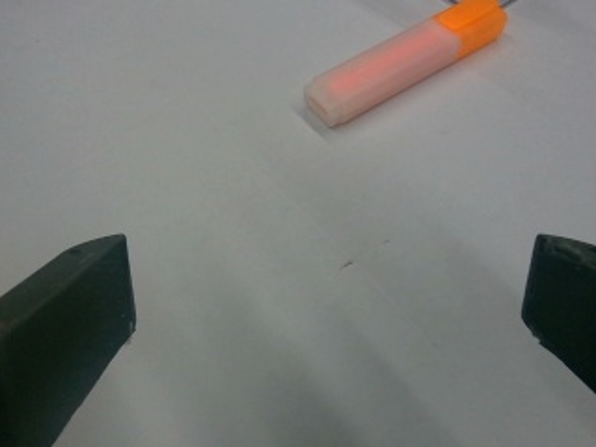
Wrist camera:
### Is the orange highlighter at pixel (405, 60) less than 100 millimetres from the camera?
no

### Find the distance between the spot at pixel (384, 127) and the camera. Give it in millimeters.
~193 millimetres

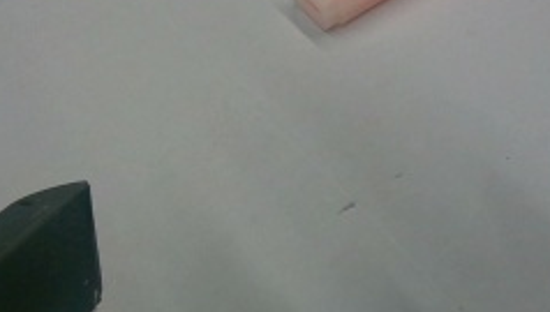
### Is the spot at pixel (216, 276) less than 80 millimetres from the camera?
no

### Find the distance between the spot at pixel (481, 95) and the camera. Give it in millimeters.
~164 millimetres

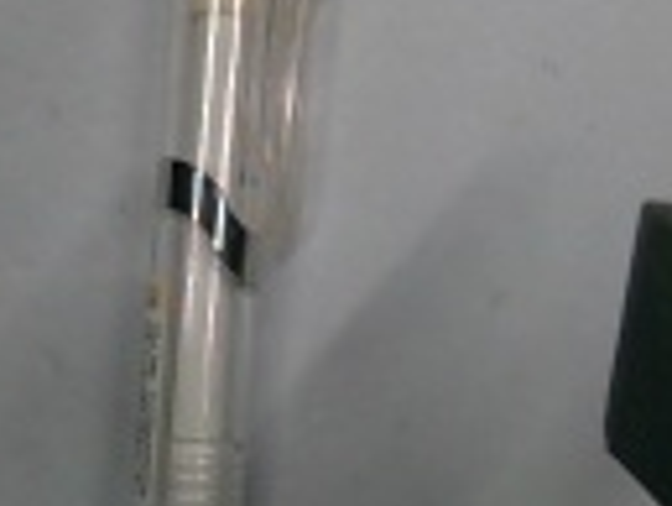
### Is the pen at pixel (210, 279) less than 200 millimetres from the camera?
yes

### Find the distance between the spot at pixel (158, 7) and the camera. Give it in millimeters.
~130 millimetres

